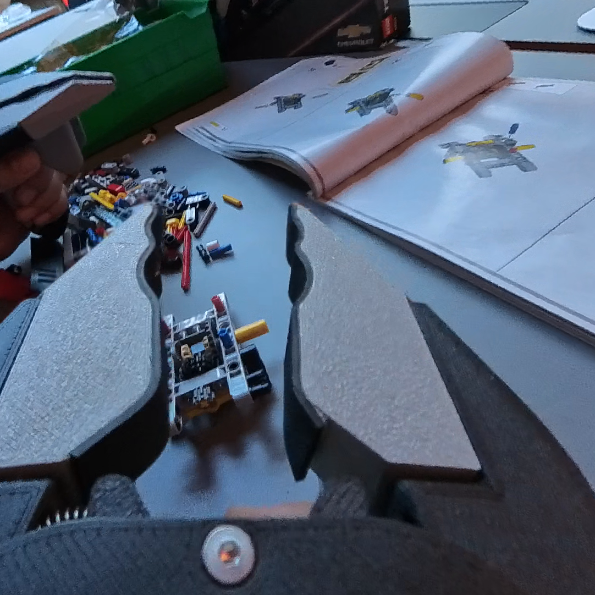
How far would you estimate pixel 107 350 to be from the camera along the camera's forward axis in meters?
0.08

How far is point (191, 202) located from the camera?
1.121 feet

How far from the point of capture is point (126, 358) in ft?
0.25

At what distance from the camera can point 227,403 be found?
0.702 ft

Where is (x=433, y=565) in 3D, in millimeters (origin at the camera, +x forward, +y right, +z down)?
(56, 14, 29)

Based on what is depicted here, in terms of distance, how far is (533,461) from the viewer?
0.241ft

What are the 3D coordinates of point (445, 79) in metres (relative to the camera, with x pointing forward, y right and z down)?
(0.329, 0.105, -0.161)

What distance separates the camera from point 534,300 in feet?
0.69

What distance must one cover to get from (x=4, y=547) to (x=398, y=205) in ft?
0.86

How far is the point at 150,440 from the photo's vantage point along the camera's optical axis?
7.2cm

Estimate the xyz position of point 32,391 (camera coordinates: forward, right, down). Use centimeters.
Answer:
(6.9, -4.4, 1.5)

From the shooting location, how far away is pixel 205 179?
14.76 inches

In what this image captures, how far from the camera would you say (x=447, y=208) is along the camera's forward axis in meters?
0.27
